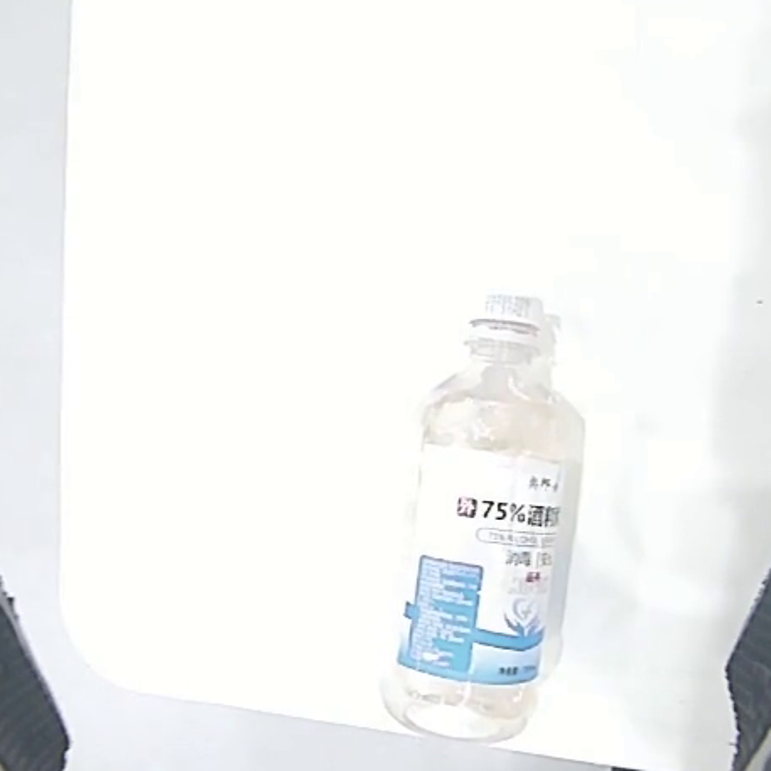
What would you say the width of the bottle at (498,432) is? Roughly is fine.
About 0.07 metres.
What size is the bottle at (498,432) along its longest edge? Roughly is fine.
About 0.18 metres.
